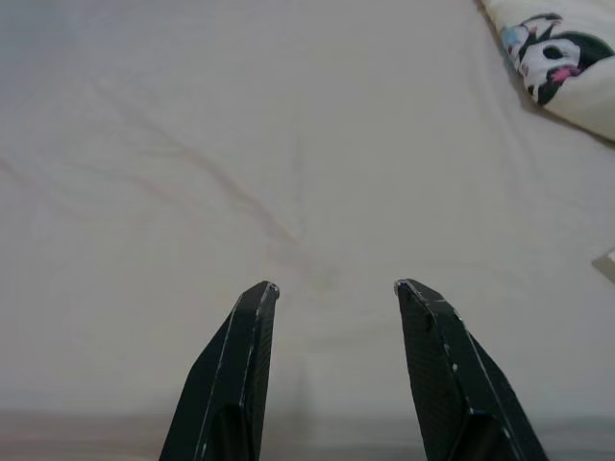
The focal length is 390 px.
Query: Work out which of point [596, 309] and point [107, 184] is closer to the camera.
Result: Looks like point [596, 309].
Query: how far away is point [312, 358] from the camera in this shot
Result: It's about 32.6 cm away.
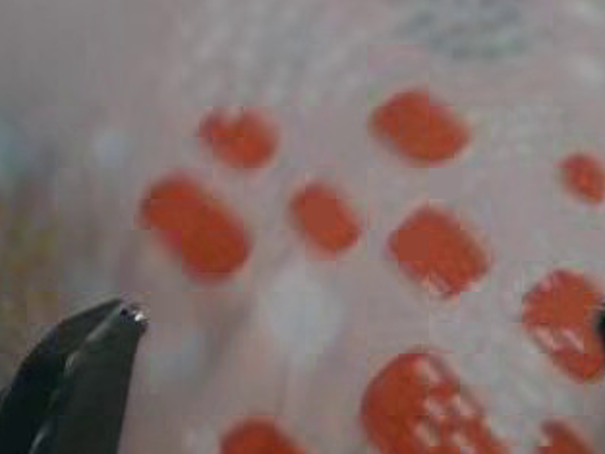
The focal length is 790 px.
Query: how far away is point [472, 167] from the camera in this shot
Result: It's about 25.6 cm away.
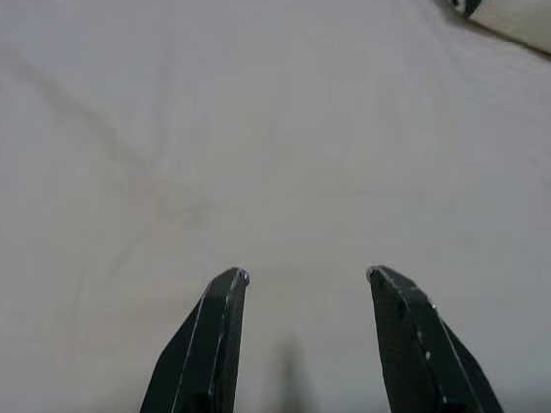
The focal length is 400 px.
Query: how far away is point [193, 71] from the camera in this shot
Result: It's about 33.9 cm away.
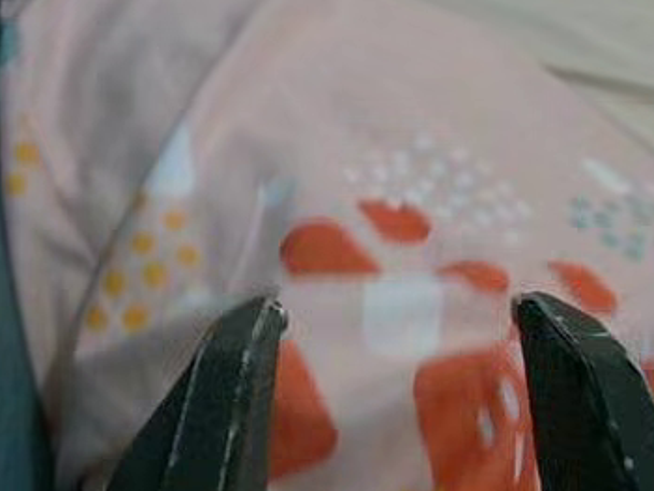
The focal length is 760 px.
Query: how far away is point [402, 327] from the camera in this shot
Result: It's about 18.3 cm away.
